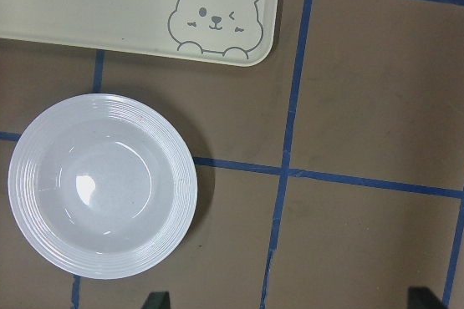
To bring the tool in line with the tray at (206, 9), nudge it left.
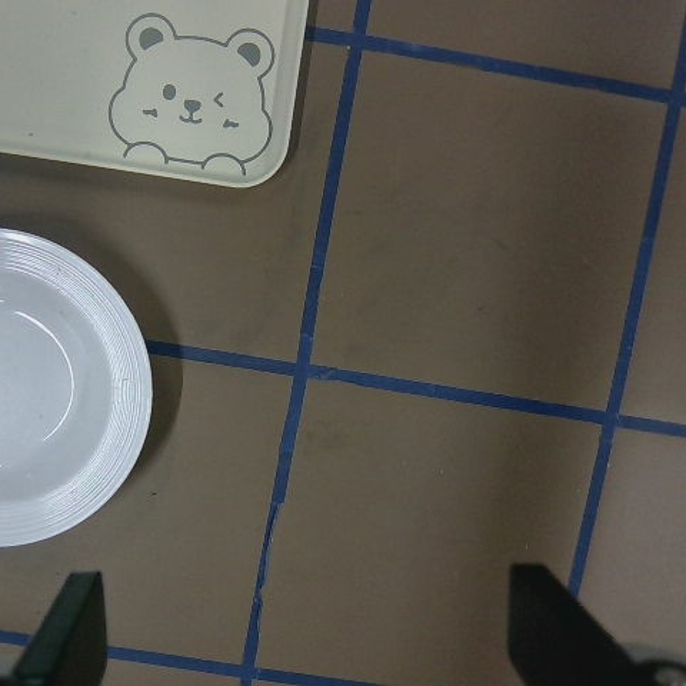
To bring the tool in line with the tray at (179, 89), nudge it left.
